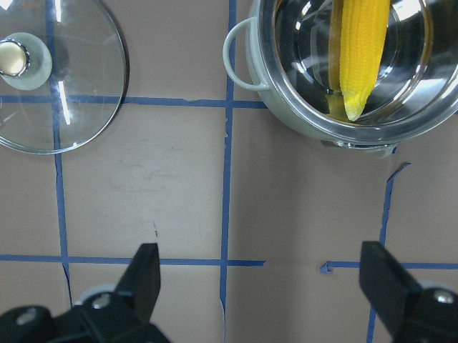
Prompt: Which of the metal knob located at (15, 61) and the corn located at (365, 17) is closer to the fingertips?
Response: the corn

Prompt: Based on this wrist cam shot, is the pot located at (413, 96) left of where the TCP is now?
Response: no

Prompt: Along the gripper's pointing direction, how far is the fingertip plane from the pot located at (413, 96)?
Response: ~249 millimeters

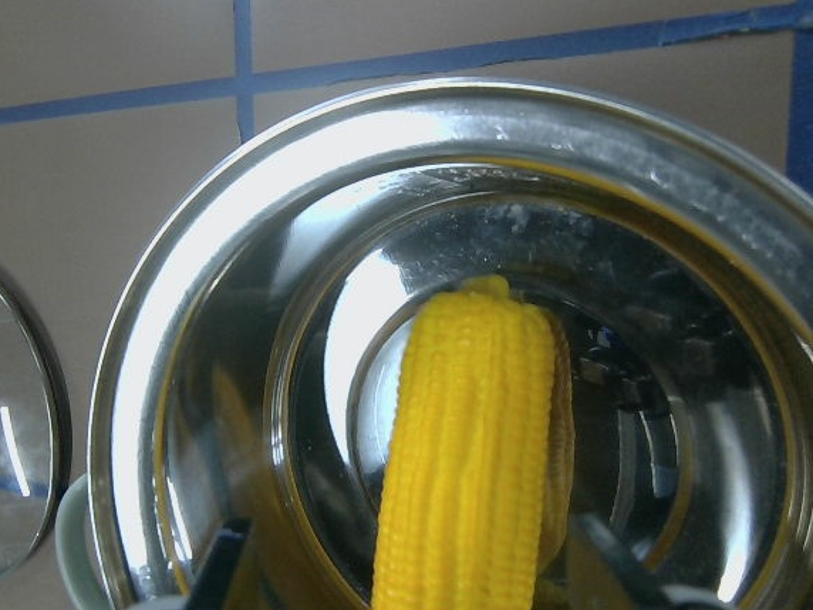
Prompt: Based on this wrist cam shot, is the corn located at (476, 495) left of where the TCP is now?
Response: no

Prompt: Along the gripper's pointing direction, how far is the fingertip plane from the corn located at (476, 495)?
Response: ~27 millimeters

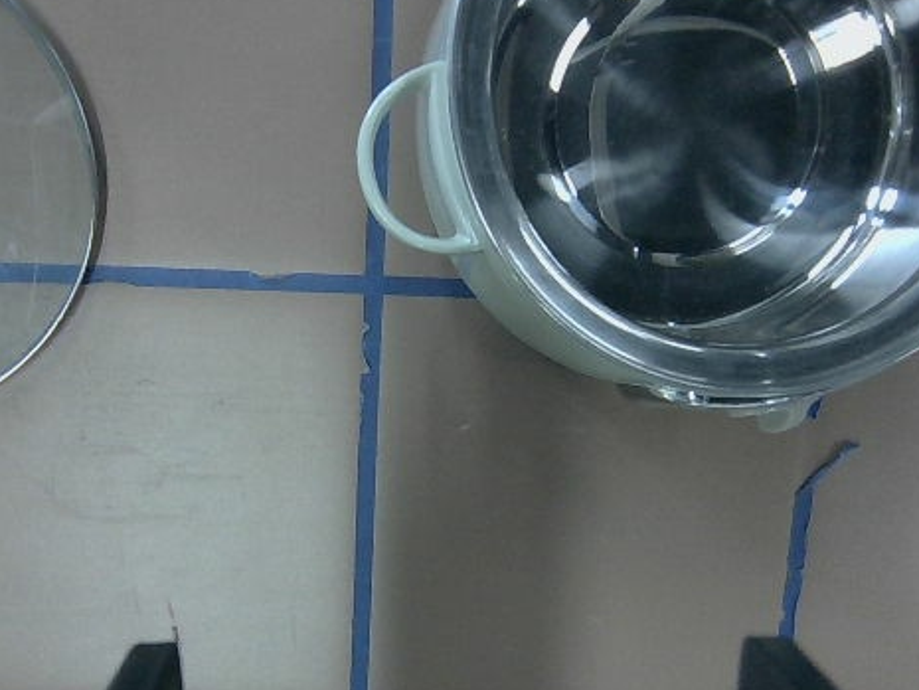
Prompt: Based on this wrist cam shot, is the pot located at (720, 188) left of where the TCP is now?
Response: no

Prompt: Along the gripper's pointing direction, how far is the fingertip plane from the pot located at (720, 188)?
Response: ~299 millimeters

